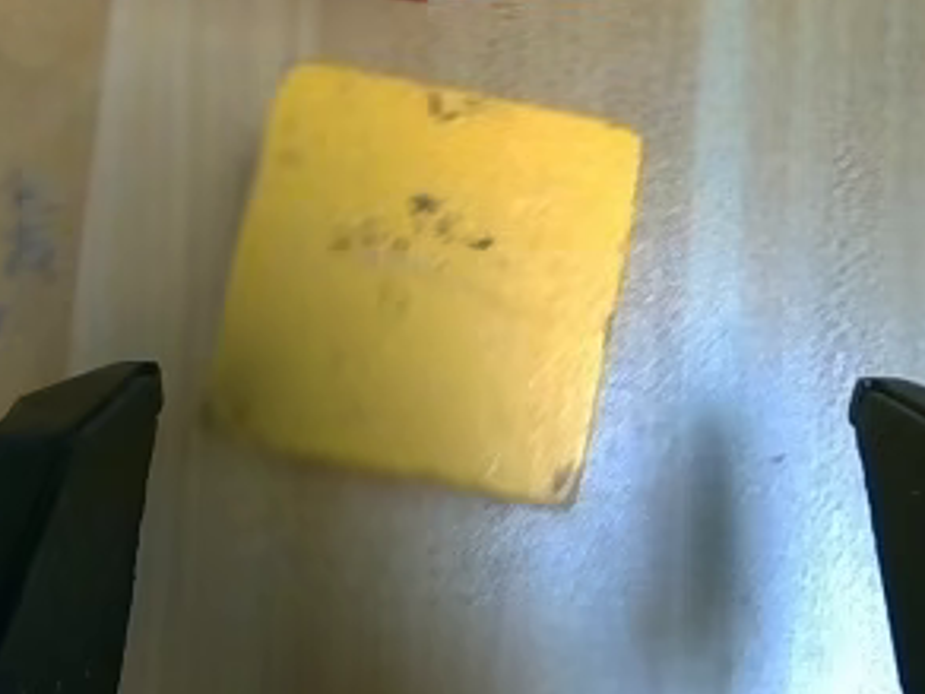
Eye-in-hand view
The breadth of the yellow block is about 0.04 meters.
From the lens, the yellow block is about 0.13 meters away.
